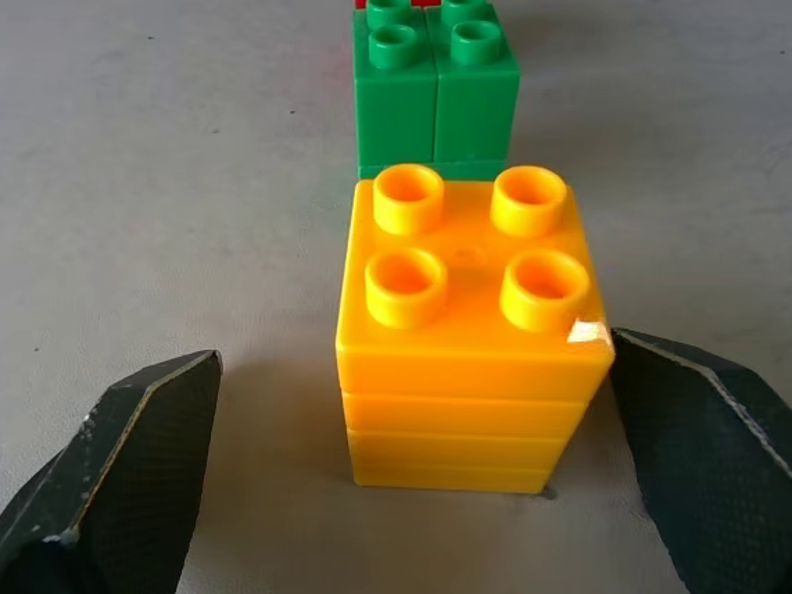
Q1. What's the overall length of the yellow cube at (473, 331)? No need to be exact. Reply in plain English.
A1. 2 inches.

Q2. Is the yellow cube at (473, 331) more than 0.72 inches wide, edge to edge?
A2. yes

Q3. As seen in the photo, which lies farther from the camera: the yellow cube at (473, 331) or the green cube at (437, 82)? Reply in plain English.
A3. My answer is the green cube.

